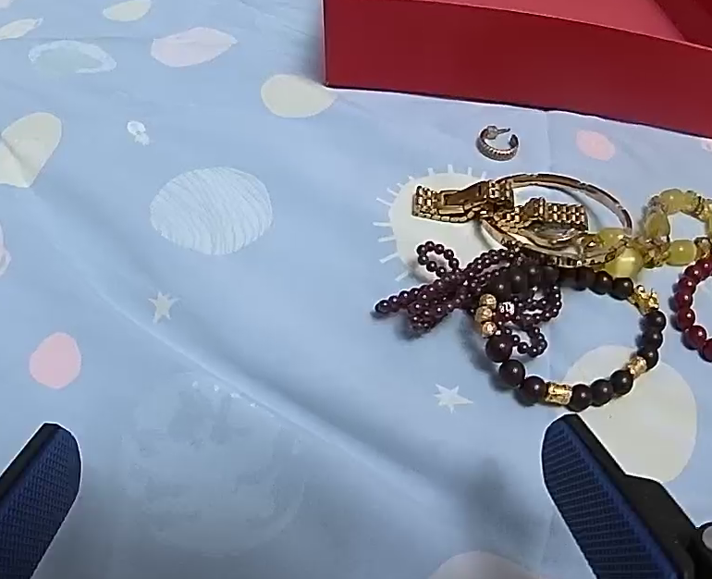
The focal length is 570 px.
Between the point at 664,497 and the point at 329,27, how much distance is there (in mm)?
221

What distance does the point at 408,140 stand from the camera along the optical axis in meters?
0.233

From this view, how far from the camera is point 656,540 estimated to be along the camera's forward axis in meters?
0.071

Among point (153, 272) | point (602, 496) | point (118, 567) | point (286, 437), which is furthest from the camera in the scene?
point (153, 272)

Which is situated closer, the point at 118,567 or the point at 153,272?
the point at 118,567

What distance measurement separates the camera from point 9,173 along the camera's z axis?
21.4 centimetres

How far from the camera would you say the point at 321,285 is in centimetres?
18.5

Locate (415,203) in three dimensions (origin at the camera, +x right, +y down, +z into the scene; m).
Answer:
(0.022, -0.032, 0.209)

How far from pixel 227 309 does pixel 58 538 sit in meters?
0.088

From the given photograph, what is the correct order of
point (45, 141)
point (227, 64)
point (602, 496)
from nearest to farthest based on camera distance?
point (602, 496) < point (45, 141) < point (227, 64)

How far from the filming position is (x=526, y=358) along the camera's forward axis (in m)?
0.171

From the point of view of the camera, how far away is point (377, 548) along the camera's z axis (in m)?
0.134

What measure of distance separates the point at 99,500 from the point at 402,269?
0.120 m

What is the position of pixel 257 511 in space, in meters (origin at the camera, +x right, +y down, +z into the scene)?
(-0.025, 0.058, 0.139)

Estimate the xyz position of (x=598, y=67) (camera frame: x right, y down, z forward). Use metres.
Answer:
(0.113, -0.099, 0.231)

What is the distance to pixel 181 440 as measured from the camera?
5.88 inches

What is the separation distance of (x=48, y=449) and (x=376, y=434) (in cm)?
8.8

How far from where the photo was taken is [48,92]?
0.255 meters

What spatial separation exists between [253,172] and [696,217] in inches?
7.40

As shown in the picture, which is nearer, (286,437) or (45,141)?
(286,437)

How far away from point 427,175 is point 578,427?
136 millimetres

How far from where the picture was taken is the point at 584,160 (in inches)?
9.12

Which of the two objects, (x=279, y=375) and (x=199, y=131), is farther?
(x=199, y=131)
